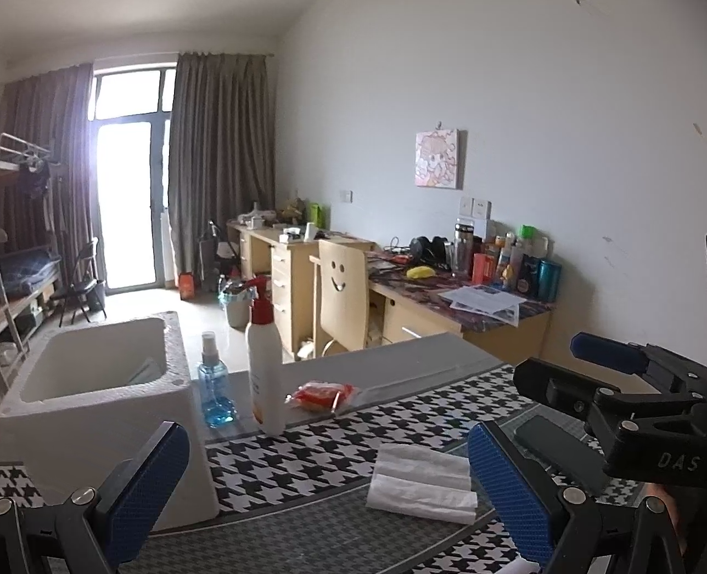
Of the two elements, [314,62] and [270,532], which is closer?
[270,532]

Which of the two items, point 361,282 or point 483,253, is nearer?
point 361,282

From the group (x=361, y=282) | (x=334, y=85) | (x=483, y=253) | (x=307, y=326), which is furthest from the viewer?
(x=334, y=85)

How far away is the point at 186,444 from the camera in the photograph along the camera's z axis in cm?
9.1

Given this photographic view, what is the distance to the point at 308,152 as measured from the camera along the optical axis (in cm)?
274.3

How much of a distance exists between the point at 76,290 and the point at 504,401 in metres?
2.893

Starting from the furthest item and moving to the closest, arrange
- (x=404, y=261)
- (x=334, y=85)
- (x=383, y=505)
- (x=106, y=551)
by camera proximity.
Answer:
1. (x=334, y=85)
2. (x=404, y=261)
3. (x=383, y=505)
4. (x=106, y=551)

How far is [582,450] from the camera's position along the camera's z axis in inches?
13.12

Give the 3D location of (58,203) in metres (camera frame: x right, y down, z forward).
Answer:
(-2.722, -0.907, 2.209)

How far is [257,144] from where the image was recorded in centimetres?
334.3

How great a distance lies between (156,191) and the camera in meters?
3.040

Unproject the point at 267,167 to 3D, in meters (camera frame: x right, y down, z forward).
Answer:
(-0.913, -1.324, 3.452)

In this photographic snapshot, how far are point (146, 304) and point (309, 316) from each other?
1.894 m

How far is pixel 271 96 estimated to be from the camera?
10.726 feet

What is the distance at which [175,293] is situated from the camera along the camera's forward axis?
312.1 centimetres

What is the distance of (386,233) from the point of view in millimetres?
1946

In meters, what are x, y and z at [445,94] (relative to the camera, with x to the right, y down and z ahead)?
(0.453, -0.937, 1.403)

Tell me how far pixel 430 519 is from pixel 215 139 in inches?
145.69

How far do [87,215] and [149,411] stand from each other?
11.546 feet

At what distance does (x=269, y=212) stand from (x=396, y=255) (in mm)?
1753

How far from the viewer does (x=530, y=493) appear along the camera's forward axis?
0.064 meters

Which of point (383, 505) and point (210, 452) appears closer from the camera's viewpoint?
point (383, 505)

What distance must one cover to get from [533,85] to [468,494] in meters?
1.372
